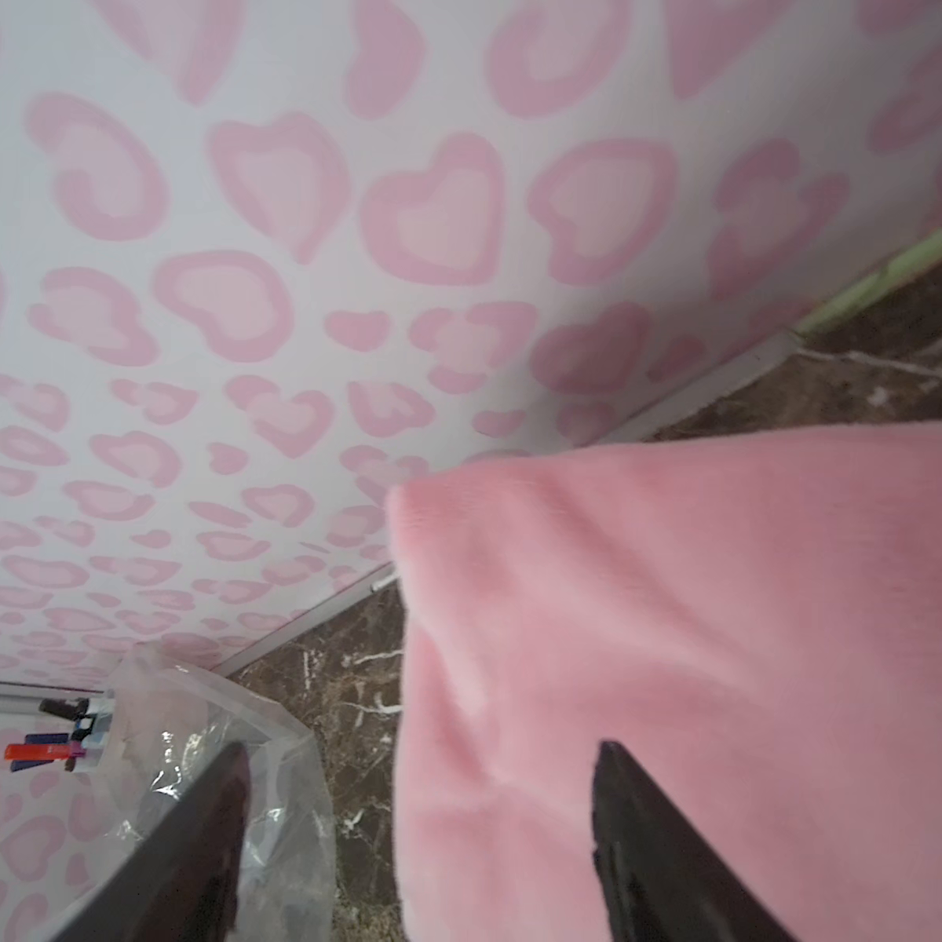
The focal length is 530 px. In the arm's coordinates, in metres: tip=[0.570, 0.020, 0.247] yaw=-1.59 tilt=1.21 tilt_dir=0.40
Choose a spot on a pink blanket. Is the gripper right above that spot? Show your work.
Pink blanket: at (859, 622)
Where the gripper would land: (688, 798)
Offset right in the picture ≈ 0.056 m
Offset up in the picture ≈ 0.036 m
Picture right, in the arm's axes = (cos(yaw), sin(yaw)) = (cos(-1.59), sin(-1.59)) = (-0.019, -1.000)
Picture up, in the arm's axes = (-sin(yaw), cos(yaw)) = (1.000, -0.019)
Move = offset right × picture right + offset up × picture up = 0.056 × (-0.019, -1.000) + 0.036 × (1.000, -0.019) = (0.035, -0.057) m
Target = tip + move = (0.570, 0.020) + (0.035, -0.057) = (0.605, -0.037) m
Length of the move = √(0.035² + (-0.057)²) = 0.067 m
Lined up (within 0.02 m)? 0.067 ≥ 0.02, so no
